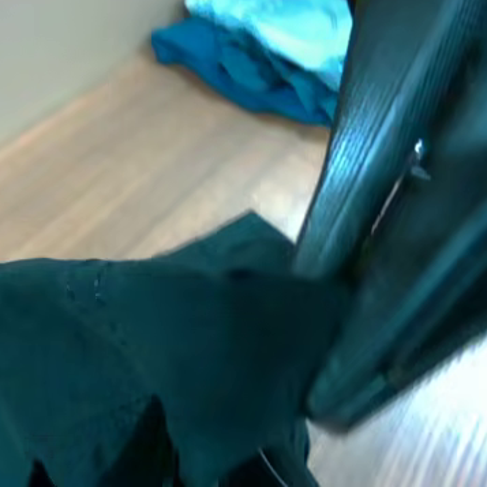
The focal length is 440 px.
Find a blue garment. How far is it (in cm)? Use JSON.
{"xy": [257, 79], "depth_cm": 56.2}
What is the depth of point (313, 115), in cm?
54.0
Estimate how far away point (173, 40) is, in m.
0.617
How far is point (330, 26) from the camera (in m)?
0.615
